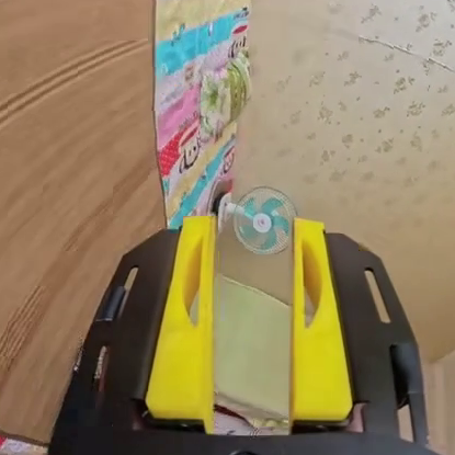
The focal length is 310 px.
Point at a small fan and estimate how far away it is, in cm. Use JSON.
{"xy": [262, 222], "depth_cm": 166.4}
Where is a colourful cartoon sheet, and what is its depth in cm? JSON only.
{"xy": [196, 38], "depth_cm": 86.9}
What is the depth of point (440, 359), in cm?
277.2
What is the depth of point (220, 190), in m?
1.705
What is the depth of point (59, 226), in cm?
52.2
